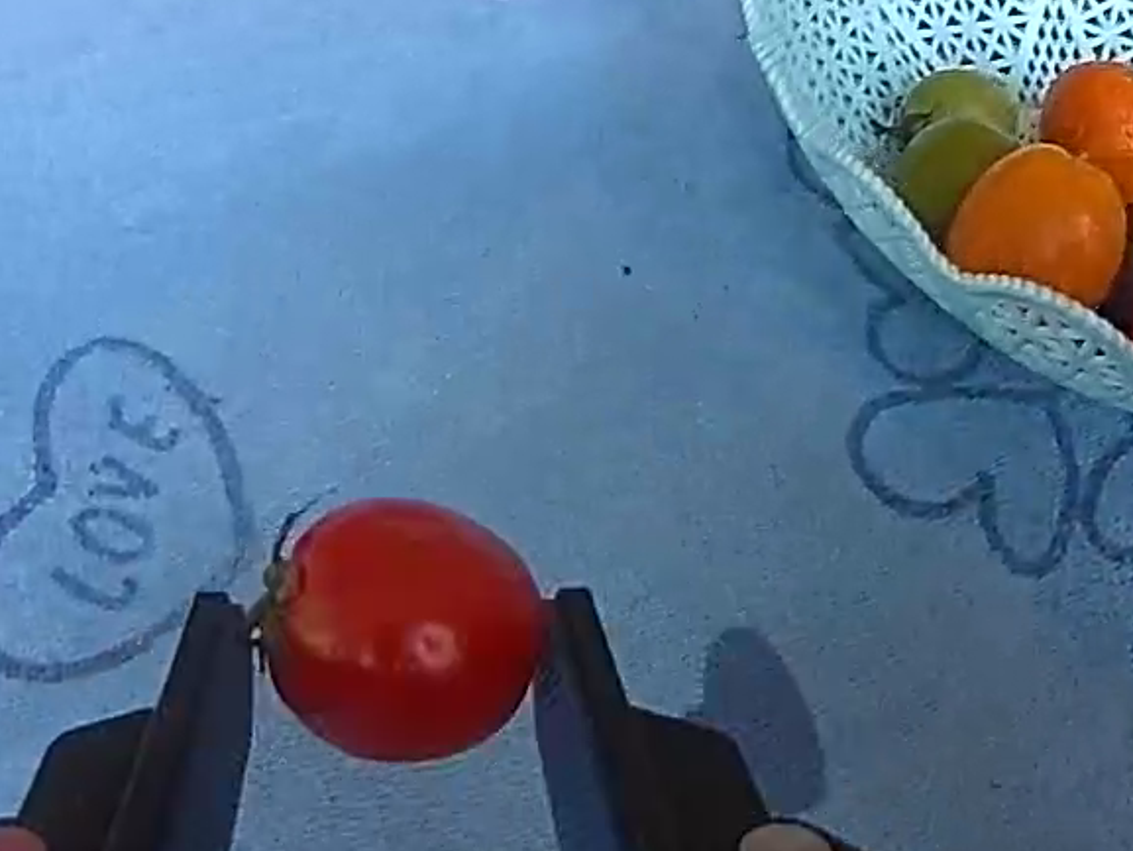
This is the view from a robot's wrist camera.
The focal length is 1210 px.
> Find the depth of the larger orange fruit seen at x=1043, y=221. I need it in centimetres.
About 21.5 centimetres from the camera.
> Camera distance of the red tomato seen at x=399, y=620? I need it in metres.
The red tomato seen at x=399, y=620 sits about 0.109 metres away.
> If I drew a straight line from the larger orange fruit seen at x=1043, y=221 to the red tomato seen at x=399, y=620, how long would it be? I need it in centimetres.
17.3 centimetres or so.
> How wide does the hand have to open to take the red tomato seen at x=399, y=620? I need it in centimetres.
About 2.7 centimetres.
